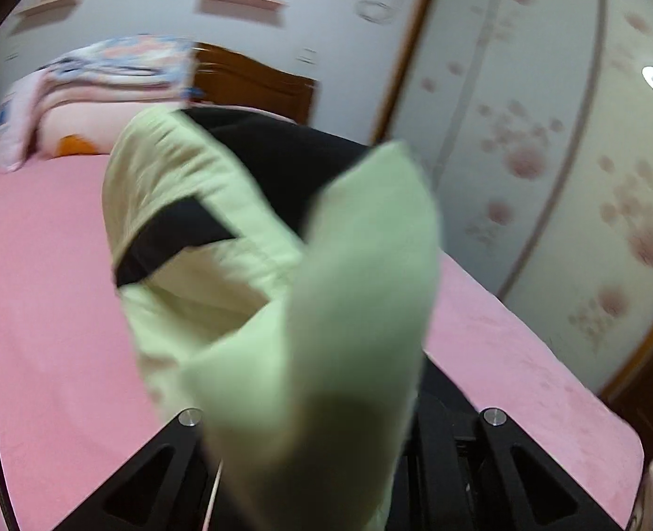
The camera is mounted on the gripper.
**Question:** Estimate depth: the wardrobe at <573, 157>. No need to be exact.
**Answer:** The camera sees the wardrobe at <573, 157> at a depth of 0.8m.

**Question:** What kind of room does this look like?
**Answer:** A bedroom.

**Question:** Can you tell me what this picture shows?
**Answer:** A black gripper is holding up a pale green and black piece of fabric over a bed with a pink sheet, with folded bedding by the wooden headboard and flower-patterned panels to the right.

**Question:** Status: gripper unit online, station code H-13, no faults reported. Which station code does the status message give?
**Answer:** The station code is H-13.

